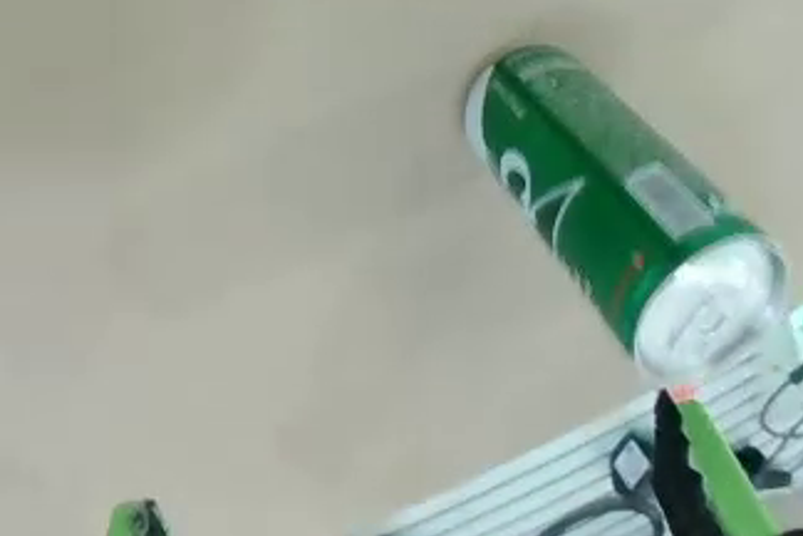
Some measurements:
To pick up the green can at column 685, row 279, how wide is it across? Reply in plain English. The real width of the green can at column 685, row 279 is roughly 4.7 centimetres.
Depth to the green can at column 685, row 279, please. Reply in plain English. The green can at column 685, row 279 appears at a camera distance of 22.3 centimetres.
